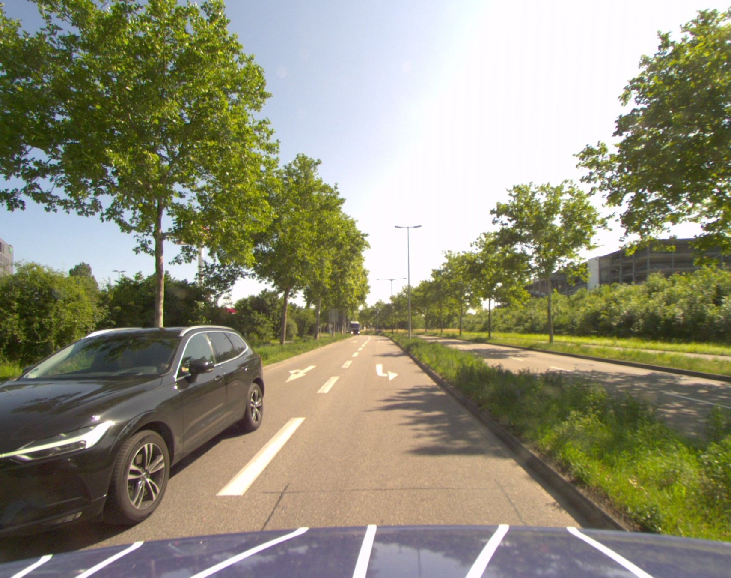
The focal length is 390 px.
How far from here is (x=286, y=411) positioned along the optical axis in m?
7.90

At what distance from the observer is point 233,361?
569 cm

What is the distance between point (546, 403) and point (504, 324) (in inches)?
2819

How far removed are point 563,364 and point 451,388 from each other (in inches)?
395

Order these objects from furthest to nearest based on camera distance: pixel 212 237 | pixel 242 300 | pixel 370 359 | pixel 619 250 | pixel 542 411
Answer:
pixel 242 300, pixel 370 359, pixel 619 250, pixel 212 237, pixel 542 411

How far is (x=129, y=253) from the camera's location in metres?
12.6

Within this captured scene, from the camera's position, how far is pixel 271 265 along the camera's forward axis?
22.6 m

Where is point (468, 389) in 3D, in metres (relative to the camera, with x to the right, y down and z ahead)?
(2.19, 2.13, 8.04)

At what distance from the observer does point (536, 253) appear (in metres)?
26.5

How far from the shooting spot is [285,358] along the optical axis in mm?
19140

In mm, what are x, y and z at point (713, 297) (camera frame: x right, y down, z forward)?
(23919, 616, 26426)

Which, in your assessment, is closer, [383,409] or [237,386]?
[237,386]

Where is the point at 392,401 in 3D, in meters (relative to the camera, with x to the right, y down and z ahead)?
(0.62, 2.57, 8.69)

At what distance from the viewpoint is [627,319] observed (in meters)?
35.0

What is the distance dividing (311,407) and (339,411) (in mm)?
810

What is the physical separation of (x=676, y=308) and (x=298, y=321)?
1960 inches

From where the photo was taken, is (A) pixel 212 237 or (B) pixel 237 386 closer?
(B) pixel 237 386

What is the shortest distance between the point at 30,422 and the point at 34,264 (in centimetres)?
1724

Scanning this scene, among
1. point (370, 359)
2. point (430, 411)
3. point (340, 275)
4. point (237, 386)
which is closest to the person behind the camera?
point (237, 386)

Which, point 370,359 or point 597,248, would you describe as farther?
point 597,248

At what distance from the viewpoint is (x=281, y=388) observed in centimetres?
1107

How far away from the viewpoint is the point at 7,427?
110 inches

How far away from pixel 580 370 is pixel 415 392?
8.41 metres
